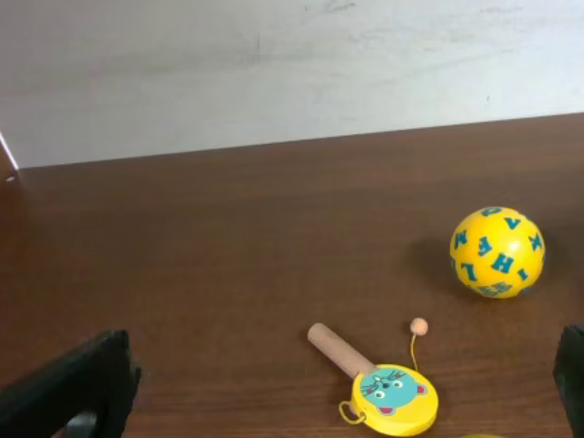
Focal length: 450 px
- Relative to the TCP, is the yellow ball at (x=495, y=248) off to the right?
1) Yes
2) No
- 1
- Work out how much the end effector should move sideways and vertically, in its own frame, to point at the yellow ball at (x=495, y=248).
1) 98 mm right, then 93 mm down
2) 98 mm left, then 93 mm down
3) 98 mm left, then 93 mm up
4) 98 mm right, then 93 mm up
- 1
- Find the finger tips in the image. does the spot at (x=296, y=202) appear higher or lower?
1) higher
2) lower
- 1
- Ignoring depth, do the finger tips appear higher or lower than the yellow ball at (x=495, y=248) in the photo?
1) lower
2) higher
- 1
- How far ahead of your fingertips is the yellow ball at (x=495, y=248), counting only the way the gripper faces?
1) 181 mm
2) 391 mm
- 1
